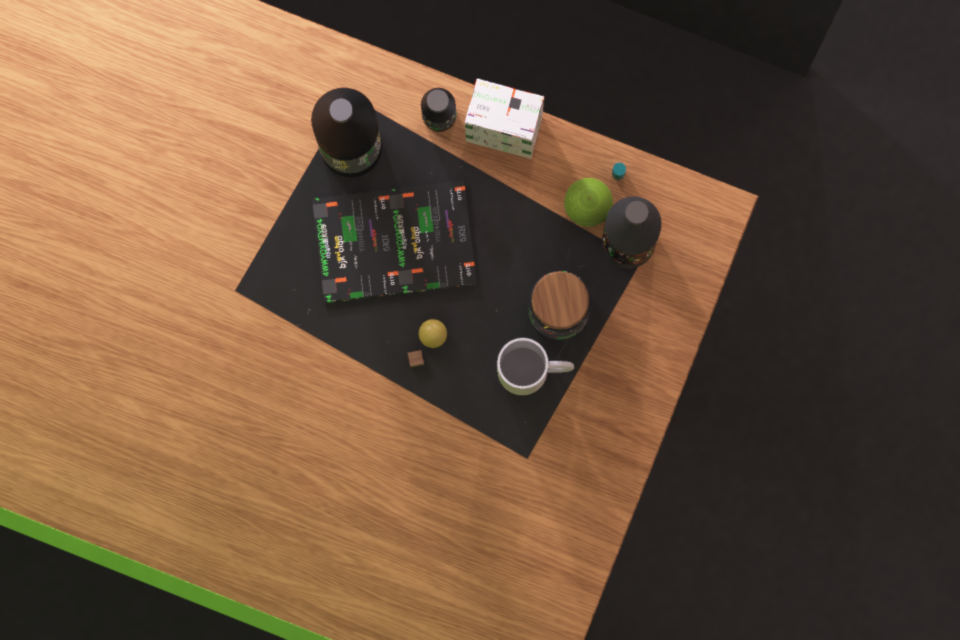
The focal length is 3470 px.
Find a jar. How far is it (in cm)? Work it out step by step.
Pixel: (559, 305)
Edges: (560, 271), (560, 338)
Apparent size = 338 - 271 = 67 px
Physical size ≈ 9.3 cm
Distance = focal length × physical size / apparent size = 3470 × 9.3 / 67 = 481.7 cm
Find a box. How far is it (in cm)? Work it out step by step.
Pixel: (504, 118)
Edges: (468, 109), (538, 127)
Apparent size = √((538 - 468)² + (127 - 109)²) = 72 px
Physical size ≈ 9.9 cm
Distance = focal length × physical size / apparent size = 3470 × 9.9 / 72 = 477.1 cm
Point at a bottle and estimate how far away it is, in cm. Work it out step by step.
Pixel: (347, 132)
Edges: (316, 140), (377, 124)
Apparent size = √((377 - 316)² + (140 - 124)²) = 63 px
Physical size ≈ 8.5 cm
Distance = focal length × physical size / apparent size = 3470 × 8.5 / 63 = 468.2 cm
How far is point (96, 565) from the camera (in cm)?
548.5
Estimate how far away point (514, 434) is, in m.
4.869
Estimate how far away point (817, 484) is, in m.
5.491
